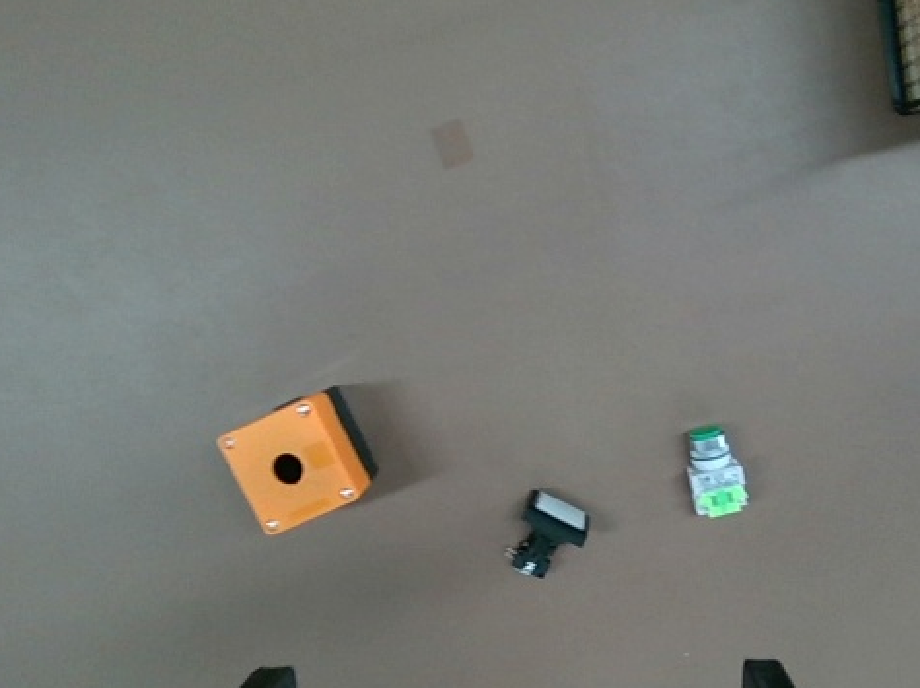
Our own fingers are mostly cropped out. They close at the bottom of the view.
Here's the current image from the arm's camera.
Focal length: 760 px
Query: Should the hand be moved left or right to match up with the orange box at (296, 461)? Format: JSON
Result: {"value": "left"}
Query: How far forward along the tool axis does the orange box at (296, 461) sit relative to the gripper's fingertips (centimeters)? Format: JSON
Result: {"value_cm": 35.5}
